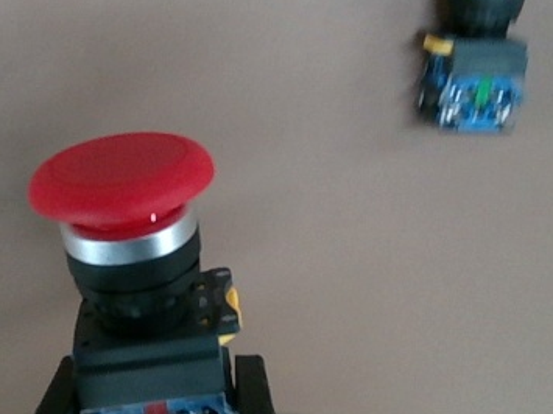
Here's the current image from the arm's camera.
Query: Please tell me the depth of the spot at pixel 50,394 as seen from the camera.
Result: approximately 13.5 cm
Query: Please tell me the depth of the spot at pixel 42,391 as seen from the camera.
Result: approximately 32.2 cm
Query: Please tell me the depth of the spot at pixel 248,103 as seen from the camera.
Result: approximately 27.8 cm
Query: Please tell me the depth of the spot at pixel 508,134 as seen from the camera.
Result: approximately 30.5 cm
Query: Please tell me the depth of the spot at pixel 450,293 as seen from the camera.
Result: approximately 33.6 cm
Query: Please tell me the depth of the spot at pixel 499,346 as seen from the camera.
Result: approximately 35.4 cm
